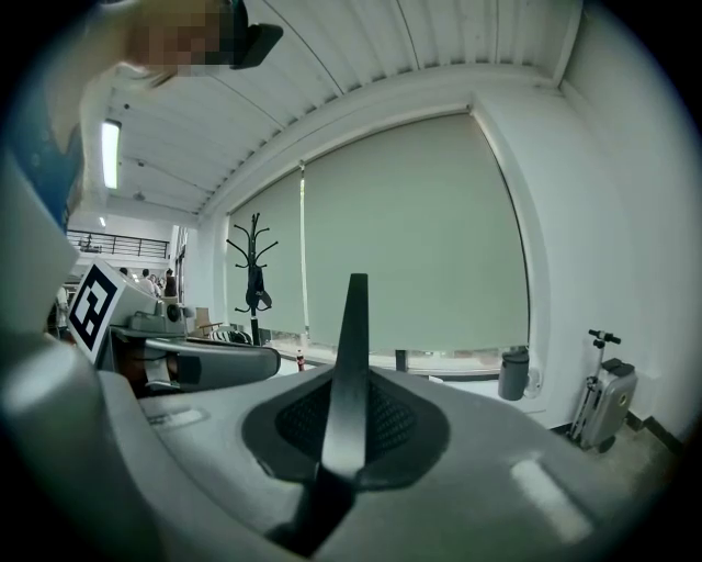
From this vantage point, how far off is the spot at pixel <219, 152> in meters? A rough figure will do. 1.5 m
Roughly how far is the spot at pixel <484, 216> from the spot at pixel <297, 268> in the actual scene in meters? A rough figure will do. 1.7 m
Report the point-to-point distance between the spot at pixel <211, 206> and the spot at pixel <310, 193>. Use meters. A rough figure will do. 2.2 m
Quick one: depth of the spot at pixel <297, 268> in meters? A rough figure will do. 1.6 m
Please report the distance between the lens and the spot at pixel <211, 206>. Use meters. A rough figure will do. 2.3 m
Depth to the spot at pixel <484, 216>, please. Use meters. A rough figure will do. 0.9 m
